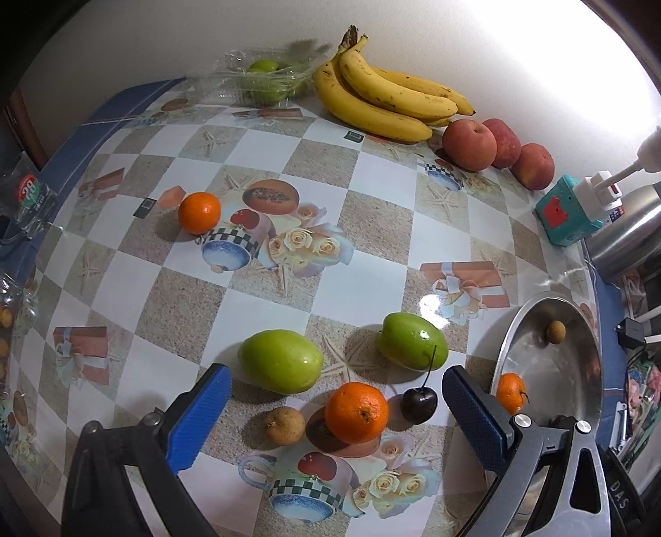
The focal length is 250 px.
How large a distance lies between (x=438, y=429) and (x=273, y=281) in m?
0.170

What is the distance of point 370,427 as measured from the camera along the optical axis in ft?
0.422

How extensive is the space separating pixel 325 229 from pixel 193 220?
108 mm

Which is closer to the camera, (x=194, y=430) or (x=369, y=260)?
(x=194, y=430)

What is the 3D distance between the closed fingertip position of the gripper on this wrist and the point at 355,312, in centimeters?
6.0

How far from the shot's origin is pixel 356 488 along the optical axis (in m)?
0.137

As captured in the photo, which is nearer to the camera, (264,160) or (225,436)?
(225,436)

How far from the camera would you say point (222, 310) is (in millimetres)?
171

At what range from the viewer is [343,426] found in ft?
0.422

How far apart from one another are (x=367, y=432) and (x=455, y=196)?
9.71 inches

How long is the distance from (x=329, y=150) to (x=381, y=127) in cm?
7.5

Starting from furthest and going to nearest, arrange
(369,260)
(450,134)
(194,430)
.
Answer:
(450,134) → (369,260) → (194,430)

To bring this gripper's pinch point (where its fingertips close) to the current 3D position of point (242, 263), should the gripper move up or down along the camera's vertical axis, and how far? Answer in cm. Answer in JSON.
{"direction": "up", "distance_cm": 5.6}

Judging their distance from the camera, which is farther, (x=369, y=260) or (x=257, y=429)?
(x=369, y=260)

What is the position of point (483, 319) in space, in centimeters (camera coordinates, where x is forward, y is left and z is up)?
(19.9, -13.4, -2.5)

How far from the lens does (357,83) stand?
0.223 meters

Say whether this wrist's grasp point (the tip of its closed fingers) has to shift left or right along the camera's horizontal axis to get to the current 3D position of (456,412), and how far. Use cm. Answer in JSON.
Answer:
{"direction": "right", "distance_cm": 5.2}

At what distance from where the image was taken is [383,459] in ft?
0.487

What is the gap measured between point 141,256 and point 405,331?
0.221 meters

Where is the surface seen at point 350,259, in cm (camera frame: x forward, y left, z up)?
(19.9, -1.2, 2.5)

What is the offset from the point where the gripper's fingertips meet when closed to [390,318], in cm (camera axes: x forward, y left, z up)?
(2.8, -3.6, 1.7)

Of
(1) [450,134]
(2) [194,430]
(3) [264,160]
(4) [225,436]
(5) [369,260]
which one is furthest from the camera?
(1) [450,134]

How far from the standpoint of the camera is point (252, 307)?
0.575ft

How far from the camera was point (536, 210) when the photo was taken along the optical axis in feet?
0.902

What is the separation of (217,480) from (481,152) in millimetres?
406

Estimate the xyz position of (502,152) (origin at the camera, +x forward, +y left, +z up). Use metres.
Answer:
(0.260, -0.237, 0.195)

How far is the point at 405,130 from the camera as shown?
24.6 cm
